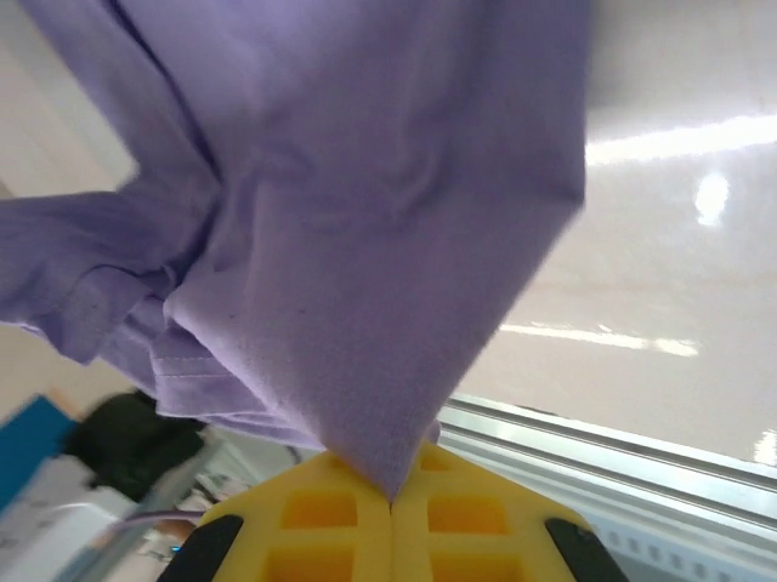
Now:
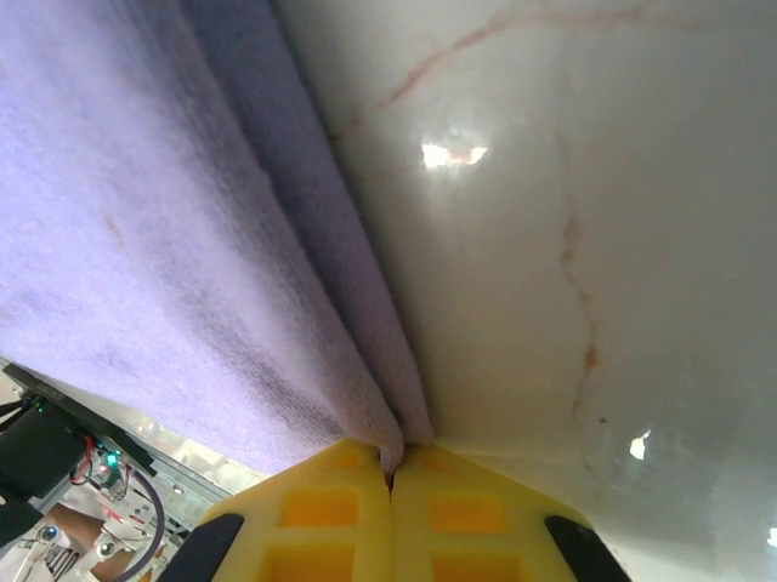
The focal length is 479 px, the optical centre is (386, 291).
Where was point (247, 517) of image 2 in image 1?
on the gripper
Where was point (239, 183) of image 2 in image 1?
out of view
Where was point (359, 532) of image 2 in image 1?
on the gripper
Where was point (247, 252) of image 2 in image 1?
out of view
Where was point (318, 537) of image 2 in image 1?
on the gripper
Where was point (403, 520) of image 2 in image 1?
on the gripper
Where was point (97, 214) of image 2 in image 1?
out of view
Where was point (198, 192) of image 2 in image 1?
out of view
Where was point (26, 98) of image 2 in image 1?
out of view
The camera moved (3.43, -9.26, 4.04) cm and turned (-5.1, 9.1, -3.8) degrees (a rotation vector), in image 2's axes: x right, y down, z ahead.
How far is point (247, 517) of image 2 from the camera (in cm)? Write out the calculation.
In image 1: it moves with the camera, so can't triangulate
Depth by eye ≈ 6.3 cm
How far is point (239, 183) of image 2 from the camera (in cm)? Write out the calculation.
In image 1: out of view, so can't triangulate
Depth by eye ≈ 5.9 cm
